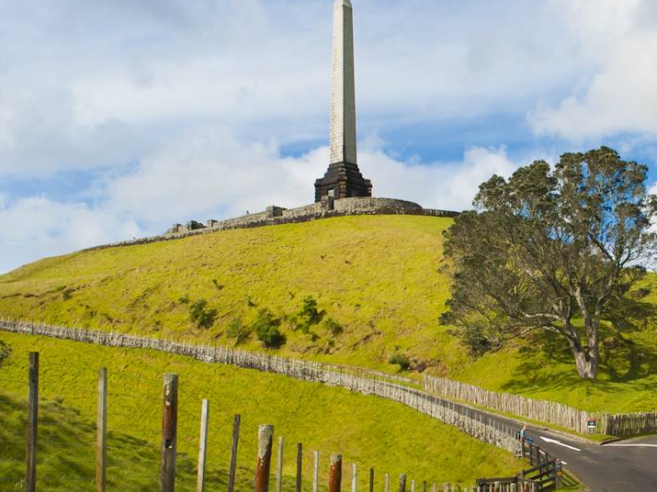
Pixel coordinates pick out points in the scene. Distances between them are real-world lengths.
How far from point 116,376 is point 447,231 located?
2744cm

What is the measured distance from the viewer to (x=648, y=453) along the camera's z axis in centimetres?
3817

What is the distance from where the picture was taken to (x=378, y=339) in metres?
78.1

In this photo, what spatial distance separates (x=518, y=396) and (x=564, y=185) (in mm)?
17007

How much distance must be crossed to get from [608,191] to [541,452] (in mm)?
30009

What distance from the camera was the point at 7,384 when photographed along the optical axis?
6868 centimetres

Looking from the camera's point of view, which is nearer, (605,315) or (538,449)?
(538,449)

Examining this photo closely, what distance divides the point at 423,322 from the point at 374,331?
4842 millimetres

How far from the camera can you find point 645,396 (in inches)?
2084

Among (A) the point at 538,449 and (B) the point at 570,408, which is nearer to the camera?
(A) the point at 538,449

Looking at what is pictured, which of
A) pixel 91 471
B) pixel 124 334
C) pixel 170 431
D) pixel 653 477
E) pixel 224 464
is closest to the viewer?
pixel 170 431

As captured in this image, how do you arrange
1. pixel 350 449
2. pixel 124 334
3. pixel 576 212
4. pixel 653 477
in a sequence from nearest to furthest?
pixel 653 477, pixel 350 449, pixel 576 212, pixel 124 334

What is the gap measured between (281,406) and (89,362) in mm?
22351

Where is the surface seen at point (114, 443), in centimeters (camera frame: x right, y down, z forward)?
(-665, 648, 2899)

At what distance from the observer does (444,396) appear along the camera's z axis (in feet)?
188

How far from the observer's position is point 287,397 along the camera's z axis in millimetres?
56917

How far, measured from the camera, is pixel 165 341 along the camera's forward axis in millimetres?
73740

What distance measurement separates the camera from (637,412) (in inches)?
1875

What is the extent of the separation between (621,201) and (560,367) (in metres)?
13.9

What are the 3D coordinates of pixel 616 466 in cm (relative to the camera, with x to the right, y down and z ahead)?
(1270, 988, 3485)

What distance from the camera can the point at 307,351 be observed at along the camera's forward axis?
8144cm

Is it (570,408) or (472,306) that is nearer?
(570,408)

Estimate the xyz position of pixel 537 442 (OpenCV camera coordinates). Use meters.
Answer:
(10.32, 9.84, 39.77)
